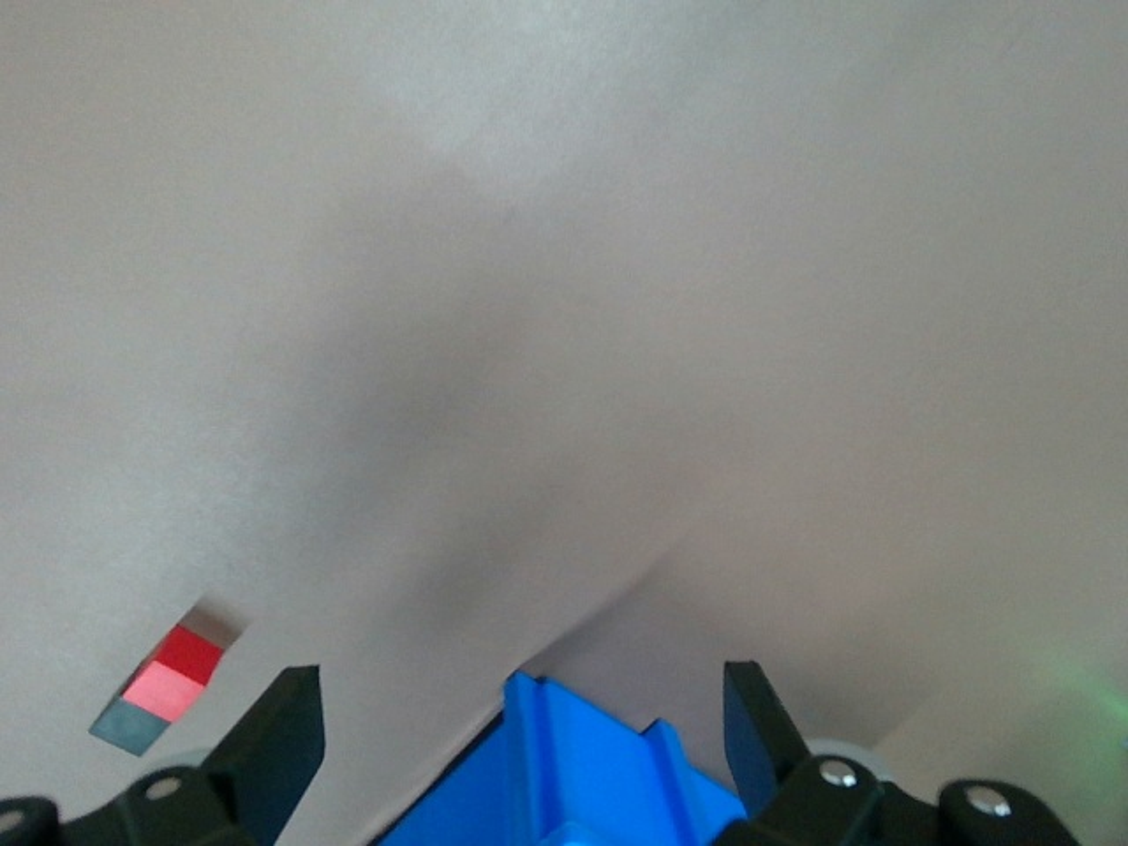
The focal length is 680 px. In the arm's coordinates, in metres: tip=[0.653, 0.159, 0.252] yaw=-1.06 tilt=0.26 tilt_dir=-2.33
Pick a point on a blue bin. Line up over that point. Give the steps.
Blue bin: at (557, 774)
Going straight down, the gripper lands at: (510, 371)
Offset right in the image ≈ 0.018 m
Offset up in the image ≈ -0.214 m
Image right, in the arm's axes = (cos(yaw), sin(yaw)) = (cos(-1.06), sin(-1.06)) = (0.489, -0.872)
Image up, in the arm's axes = (-sin(yaw), cos(yaw)) = (0.872, 0.489)
Move = offset right * image right + offset up * image up = 0.018 * (0.489, -0.872) + (-0.214) * (0.872, 0.489) = (-0.178, -0.120) m
Target = tip + move = (0.653, 0.159) + (-0.178, -0.120) = (0.475, 0.039) m
Distance to move = sqrt((-0.178)^2 + (-0.120)^2) = 0.215 m
Lined up before the move (within 0.02 m)? 0.215 >= 0.02, so no
